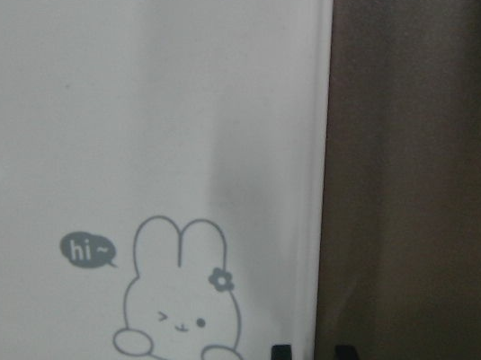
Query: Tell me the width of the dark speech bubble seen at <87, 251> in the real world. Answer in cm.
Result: 1.6 cm
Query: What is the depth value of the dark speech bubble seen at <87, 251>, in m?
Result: 0.184 m
